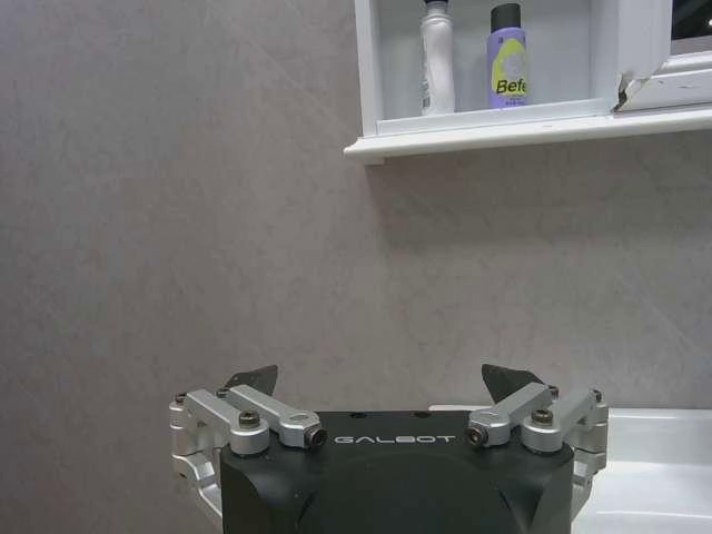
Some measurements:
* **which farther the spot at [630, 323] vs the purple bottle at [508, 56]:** The spot at [630, 323].
